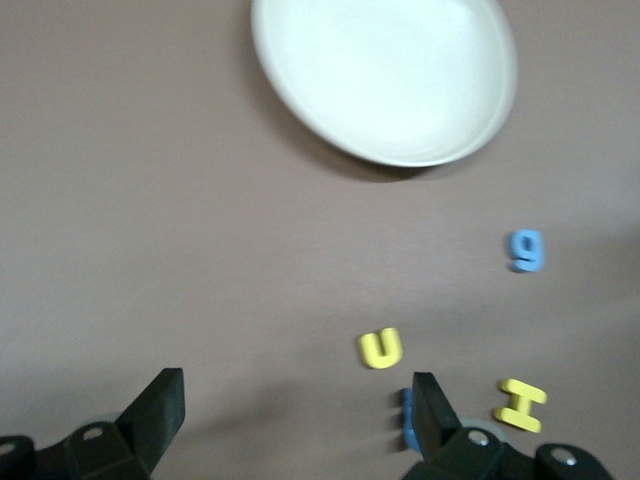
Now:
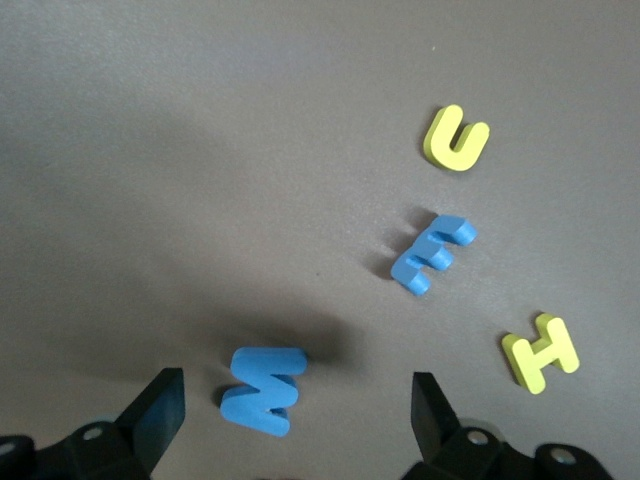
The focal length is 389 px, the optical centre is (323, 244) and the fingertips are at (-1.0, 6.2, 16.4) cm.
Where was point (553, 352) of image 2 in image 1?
[525, 401]
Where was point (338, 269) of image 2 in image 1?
out of view
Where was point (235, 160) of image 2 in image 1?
out of view
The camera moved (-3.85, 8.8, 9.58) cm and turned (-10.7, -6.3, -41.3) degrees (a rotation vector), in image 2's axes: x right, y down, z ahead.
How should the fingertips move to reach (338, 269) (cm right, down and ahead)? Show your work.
Same point in image 1: out of view, so can't triangulate
Depth by eye ≈ 17.0 cm
Right of the camera = (x − centre x) × depth ÷ focal length = (338 − 323) × 17.0 ÷ 389 = 0.7 cm
Down from the camera = (y − centre y) × depth ÷ focal length = (269 − 244) × 17.0 ÷ 389 = 1.1 cm
From the fingertips = (right, down, depth) − fingertips = (0.7, 1.1, 17.0) − (-1.0, 6.2, 16.4) = (1.7, -5.1, 0.6) cm
Between the fingers? no
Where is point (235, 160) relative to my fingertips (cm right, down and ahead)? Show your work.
Same point in image 1: out of view, so can't triangulate
Depth by eye ≈ 15.6 cm
Right of the camera = (x − centre x) × depth ÷ focal length = (235 − 323) × 15.6 ÷ 389 = -3.5 cm
Down from the camera = (y − centre y) × depth ÷ focal length = (160 − 244) × 15.6 ÷ 389 = -3.4 cm
From the fingertips = (right, down, depth) − fingertips = (-3.5, -3.4, 15.6) − (-1.0, 6.2, 16.4) = (-2.5, -9.6, -0.8) cm
Between the fingers? no
